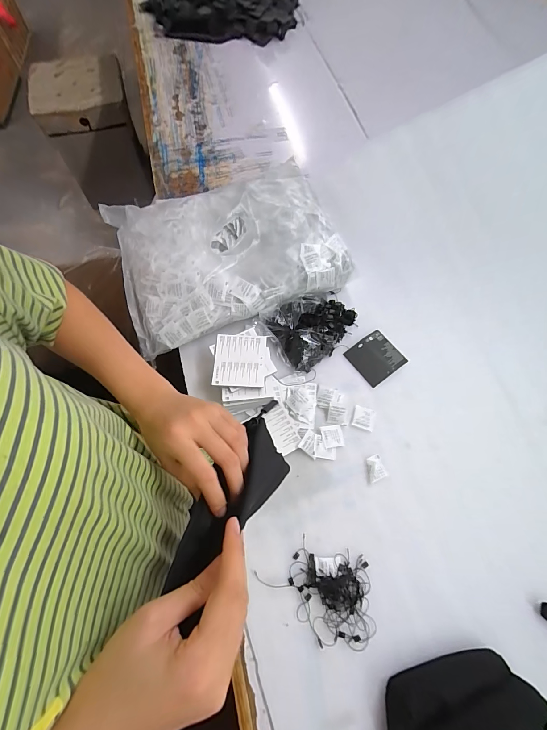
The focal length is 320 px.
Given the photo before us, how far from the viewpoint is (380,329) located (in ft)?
2.205

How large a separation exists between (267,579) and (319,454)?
0.208 meters

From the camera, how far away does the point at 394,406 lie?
0.605 meters

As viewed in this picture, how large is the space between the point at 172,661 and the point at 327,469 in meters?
0.403

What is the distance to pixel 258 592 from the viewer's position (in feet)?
1.536

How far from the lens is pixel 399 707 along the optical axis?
0.407 meters

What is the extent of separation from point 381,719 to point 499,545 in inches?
12.11

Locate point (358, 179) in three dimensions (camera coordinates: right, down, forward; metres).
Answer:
(0.229, -0.495, 0.859)

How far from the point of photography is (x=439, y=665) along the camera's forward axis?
0.434 m

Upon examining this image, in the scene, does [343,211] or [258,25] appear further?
[258,25]

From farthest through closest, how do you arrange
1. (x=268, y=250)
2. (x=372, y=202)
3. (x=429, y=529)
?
(x=372, y=202) → (x=268, y=250) → (x=429, y=529)

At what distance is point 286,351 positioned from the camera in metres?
0.618

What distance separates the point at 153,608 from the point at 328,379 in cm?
47.4

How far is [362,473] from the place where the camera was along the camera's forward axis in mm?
549

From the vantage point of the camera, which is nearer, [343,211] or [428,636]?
[428,636]

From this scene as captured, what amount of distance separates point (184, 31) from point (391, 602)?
5.976 feet

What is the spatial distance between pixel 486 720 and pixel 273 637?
10.77 inches

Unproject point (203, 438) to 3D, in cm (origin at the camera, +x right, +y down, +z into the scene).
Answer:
(-5.8, 6.2, 26.2)

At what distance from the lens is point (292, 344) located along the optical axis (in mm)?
607

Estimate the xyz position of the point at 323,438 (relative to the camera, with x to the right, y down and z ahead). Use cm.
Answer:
(9.0, 13.2, 56.7)

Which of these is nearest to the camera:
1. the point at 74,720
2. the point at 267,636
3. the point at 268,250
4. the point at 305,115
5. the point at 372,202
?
the point at 74,720

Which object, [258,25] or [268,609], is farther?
[258,25]

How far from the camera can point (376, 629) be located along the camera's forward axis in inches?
18.00
